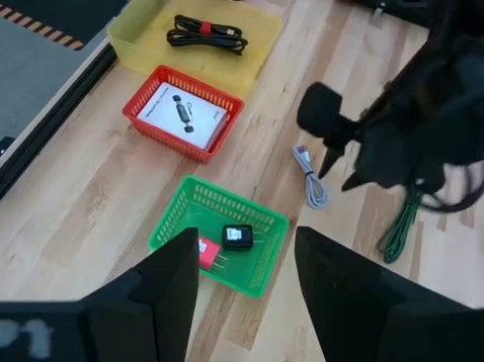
Laterally, the white card at 183,111 lies away from the gripper tips by 7 centimetres left.
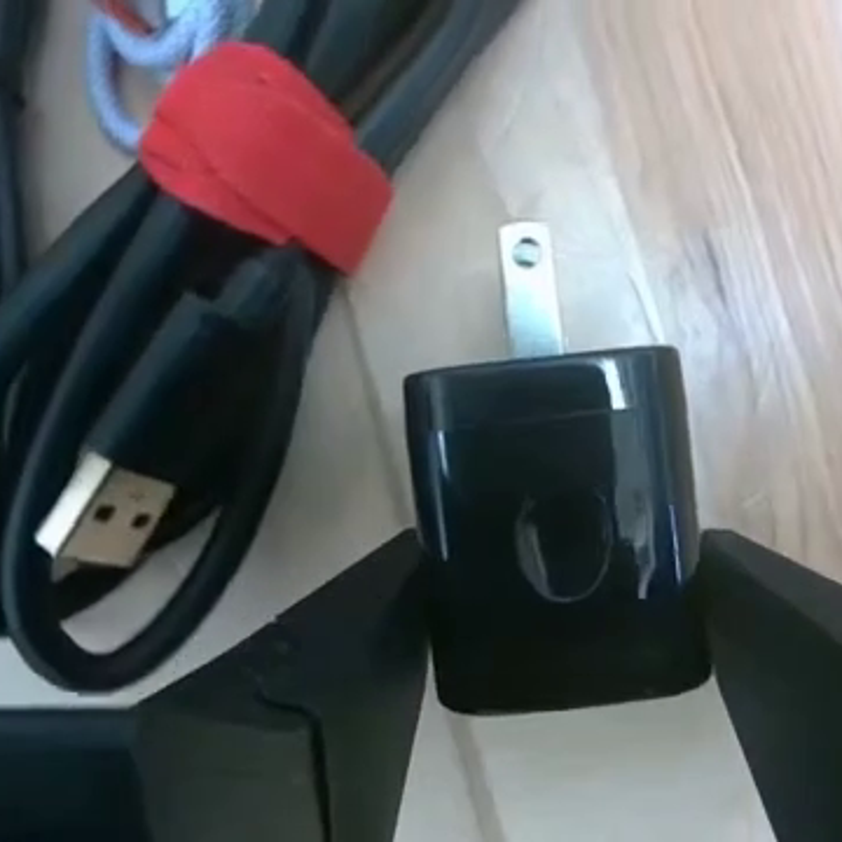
Laterally, the red strap at 267,155 lies away from the gripper tips by 4 centimetres left.
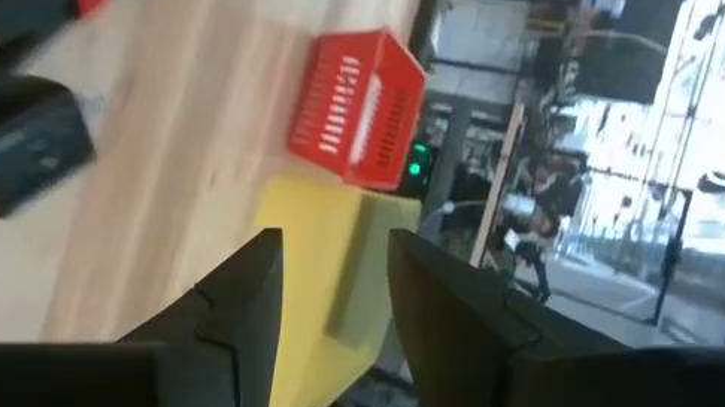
Laterally, the small black adapter block lies away from the gripper tips by 9 centimetres left.
